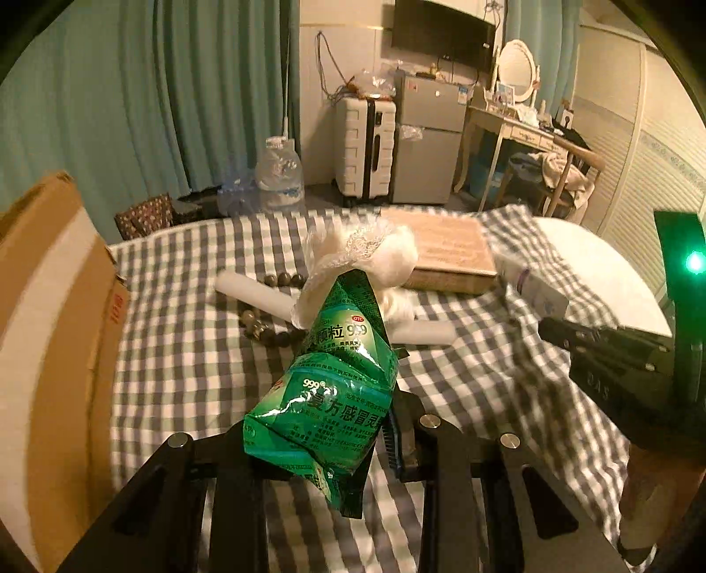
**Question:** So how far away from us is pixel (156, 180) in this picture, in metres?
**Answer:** 1.289

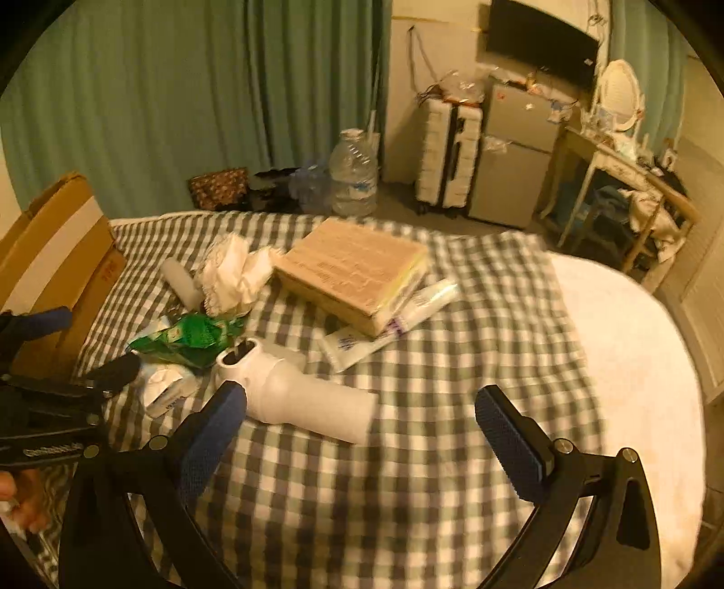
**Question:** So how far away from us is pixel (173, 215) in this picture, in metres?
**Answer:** 0.305

